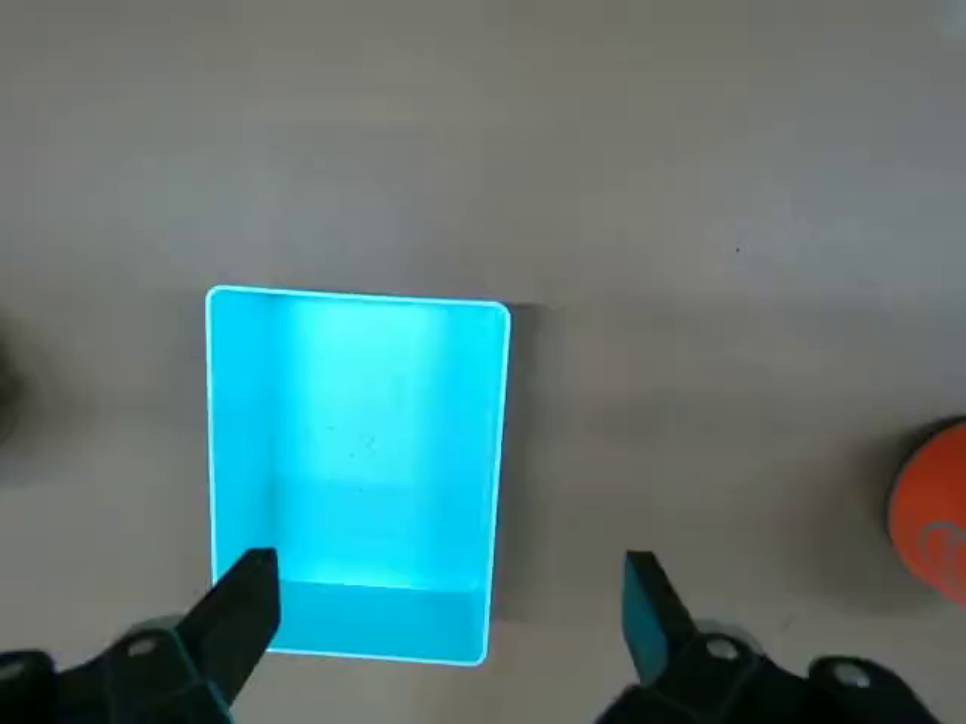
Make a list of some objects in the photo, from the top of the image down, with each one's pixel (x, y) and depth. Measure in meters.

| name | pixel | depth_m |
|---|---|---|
| blue plastic bin | [355, 438] | 0.581 |
| orange round object | [927, 506] | 0.529 |

